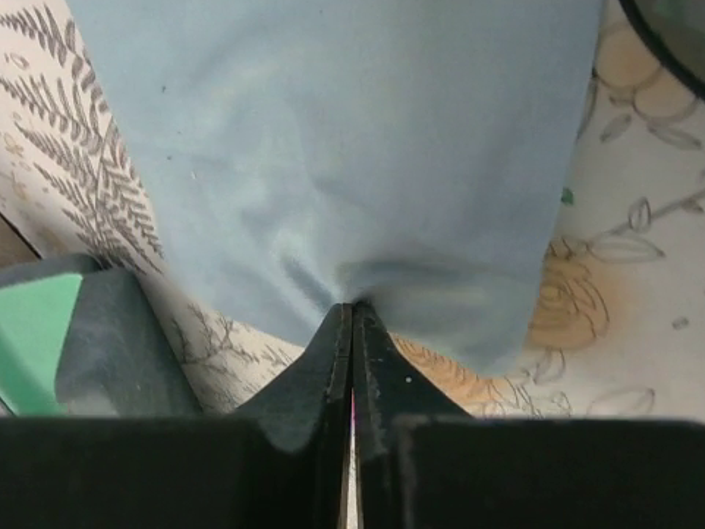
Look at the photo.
What is the depth value of point (688, 72)? A rough figure will do. Answer in a sentence.
Measured from the camera, point (688, 72) is 3 in away.
How far is point (458, 356) from where the picture was taken? A rough figure will do. Answer in a sentence.
In this image, the depth of point (458, 356) is roughly 6 in.
Answer this for the image: point (78, 172) closer to the camera than point (252, 222)? Write 1 for yes and 0 for no.
0
I want to know how far point (252, 222) is from point (78, 172). A rough figure will do. Answer in a sentence.
Point (252, 222) and point (78, 172) sit about 3 in from each other.
